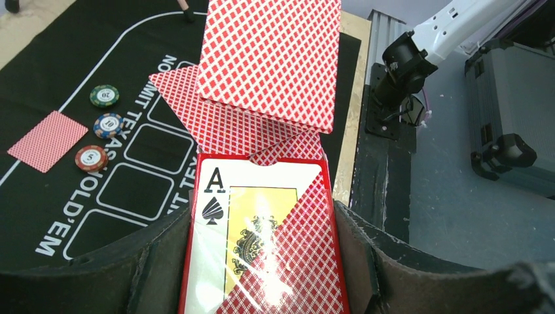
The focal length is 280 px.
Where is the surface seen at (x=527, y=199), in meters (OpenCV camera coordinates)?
(0.505, 0.082, 0.573)

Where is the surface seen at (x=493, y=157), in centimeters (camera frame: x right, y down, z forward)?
(39.7, -0.3, 52.1)

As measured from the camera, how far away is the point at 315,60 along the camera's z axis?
0.12m

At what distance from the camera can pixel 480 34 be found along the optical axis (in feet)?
2.38

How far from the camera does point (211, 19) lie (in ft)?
0.35

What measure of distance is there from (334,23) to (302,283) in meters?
0.12

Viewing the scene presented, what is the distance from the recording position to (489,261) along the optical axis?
0.49m

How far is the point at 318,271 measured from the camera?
0.369 ft

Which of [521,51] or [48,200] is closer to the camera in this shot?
[48,200]

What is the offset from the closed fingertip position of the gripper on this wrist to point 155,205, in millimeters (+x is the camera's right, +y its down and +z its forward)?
(-183, 45, 273)

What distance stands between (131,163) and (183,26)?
327 millimetres

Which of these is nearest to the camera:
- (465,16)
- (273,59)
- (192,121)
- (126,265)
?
(126,265)

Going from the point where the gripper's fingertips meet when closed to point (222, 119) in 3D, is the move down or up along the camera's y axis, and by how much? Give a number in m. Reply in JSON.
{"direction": "up", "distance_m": 0.045}

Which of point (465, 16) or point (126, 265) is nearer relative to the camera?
point (126, 265)

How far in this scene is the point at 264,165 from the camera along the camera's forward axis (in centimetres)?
13.3

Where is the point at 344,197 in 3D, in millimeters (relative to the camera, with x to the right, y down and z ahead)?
(110, 68, 495)

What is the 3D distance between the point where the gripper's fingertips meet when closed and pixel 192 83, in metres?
0.08

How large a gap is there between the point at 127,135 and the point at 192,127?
0.38 meters

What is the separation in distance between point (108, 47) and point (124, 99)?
128 millimetres

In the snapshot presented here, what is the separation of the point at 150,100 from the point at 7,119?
0.21 m

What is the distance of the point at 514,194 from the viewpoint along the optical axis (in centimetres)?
57.0

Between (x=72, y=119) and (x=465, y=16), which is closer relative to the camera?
(x=465, y=16)

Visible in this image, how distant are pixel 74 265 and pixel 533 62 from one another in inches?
34.17

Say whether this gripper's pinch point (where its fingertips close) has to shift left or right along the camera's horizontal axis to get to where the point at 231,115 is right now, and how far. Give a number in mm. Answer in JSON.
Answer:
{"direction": "left", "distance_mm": 18}

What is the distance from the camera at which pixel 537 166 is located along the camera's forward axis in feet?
1.65

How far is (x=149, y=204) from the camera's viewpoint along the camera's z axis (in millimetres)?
421

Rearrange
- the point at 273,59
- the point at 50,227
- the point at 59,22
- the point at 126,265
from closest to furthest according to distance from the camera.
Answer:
the point at 126,265
the point at 273,59
the point at 50,227
the point at 59,22
